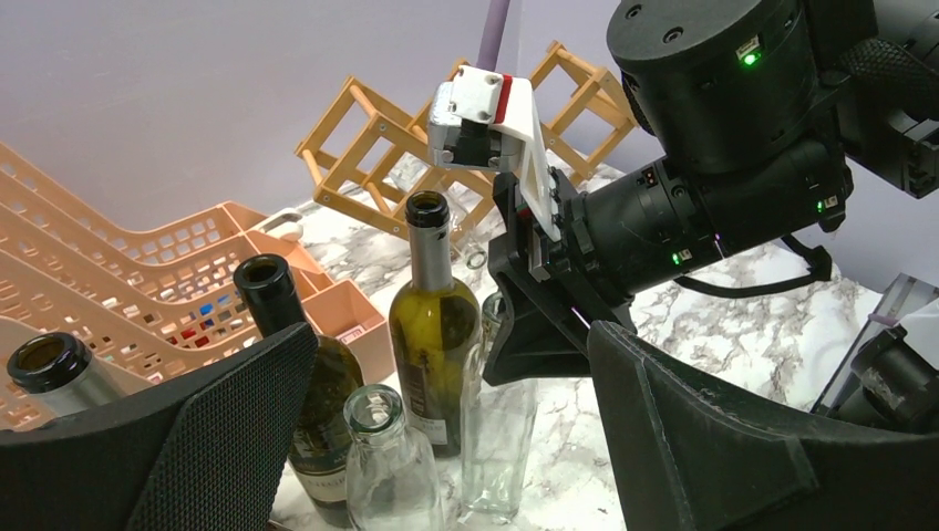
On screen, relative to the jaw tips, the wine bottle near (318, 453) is lower.
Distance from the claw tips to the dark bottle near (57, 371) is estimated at 19.5cm.
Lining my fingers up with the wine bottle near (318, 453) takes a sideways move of 10.0cm left.
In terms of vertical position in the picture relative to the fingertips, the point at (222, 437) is further down.
